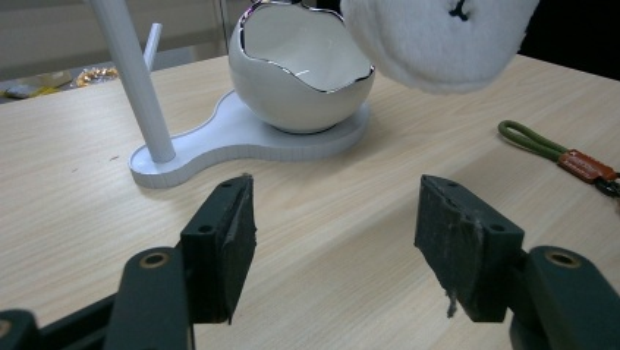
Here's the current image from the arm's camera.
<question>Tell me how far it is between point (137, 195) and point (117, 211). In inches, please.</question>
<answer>0.8 inches</answer>
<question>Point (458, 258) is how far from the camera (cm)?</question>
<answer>8.1 centimeters</answer>
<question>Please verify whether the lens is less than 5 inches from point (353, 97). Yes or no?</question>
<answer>no</answer>
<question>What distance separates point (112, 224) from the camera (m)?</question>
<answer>0.230 meters</answer>
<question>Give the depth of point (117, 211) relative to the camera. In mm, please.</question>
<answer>241 millimeters</answer>
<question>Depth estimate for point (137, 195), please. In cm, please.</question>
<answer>25.6 centimeters</answer>
